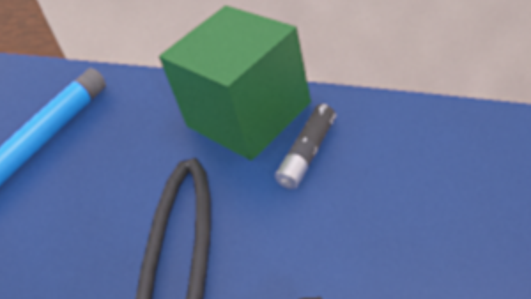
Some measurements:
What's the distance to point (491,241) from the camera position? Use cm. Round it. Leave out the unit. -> 19
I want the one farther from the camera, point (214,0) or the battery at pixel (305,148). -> point (214,0)
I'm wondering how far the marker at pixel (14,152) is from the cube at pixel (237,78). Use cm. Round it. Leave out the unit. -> 14
